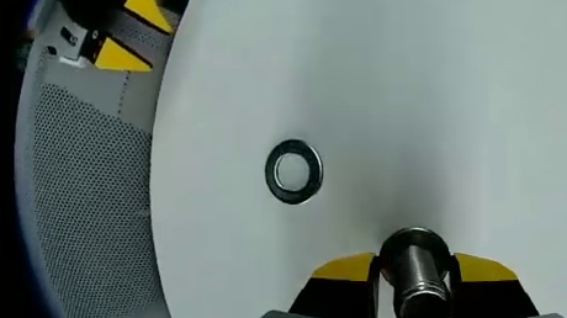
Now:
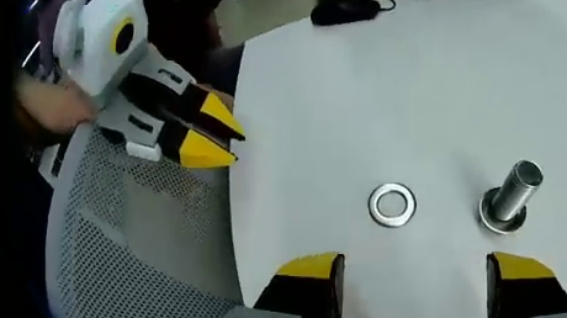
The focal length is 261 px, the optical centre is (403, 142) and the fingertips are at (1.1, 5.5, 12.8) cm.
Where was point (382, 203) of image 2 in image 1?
[283, 165]
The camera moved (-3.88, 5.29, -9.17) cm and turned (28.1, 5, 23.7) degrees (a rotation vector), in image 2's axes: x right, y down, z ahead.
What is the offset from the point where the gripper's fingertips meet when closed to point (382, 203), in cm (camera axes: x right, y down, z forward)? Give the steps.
Match in image 1: (283, 165)
Lens distortion: small
With the camera's turn undone = (283, 165) rotated by (-28.1, -5, -23.7) degrees = (277, 387)
Parallax in y = 387 - 203 = 184 px
Pixels from centre = 387 - 142 = 245 px
Depth = (focal length * move down - pixels from centre * move ahead) / parallax = (261 * 5.29 - 245 * (-9.17)) / 184 = (1380.69 - (-2246.65)) / 184 = 3627.34 / 184 = 19.7 cm
Right of the camera = (x - centre x) * depth / focal length = (382 - 403) * 19.7 / 261 = -1.6 cm
Down from the camera = (y - centre y) * depth / focal length = (203 - 142) * 19.7 / 261 = 4.6 cm
From the fingertips = (right, down, depth) - fingertips = (-1.6, 4.6, 19.7) - (1.1, 5.5, 12.8) = (-2.7, -0.9, 6.9) cm
Is that point where the fingertips would close? no
